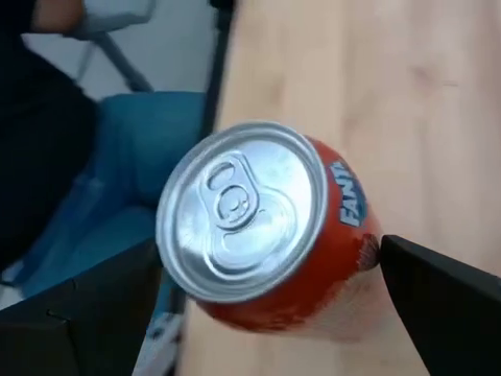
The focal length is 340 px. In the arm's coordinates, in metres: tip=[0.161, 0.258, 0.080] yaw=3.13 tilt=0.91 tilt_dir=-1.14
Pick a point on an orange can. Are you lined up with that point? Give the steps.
Orange can: pixel (262, 226)
Going straight down, the gripper lands at: (276, 246)
Error right in the picture: about 0.007 m (as if seen from straight overhead; perspective puts the point's pixel left of the landing spot)
Error up in the picture: about -0.002 m
Picture right, in the arm's axes = (cos(yaw), sin(yaw)) = (cos(3.13), sin(3.13)) = (-1.000, 0.012)
Picture up, in the arm's axes = (-sin(yaw), cos(yaw)) = (-0.012, -1.000)
Move = error right * picture right + error up * picture up = 0.007 * (-1.000, 0.012) + (-0.002) * (-0.012, -1.000) = (-0.007, 0.002) m
New position = tip + move = (0.161, 0.258) + (-0.007, 0.002) = (0.154, 0.260) m
Distance to move = sqrt((-0.007)^2 + 0.002^2) = 0.007 m
Lined up (within 0.02 m)? 0.007 < 0.02, so yes
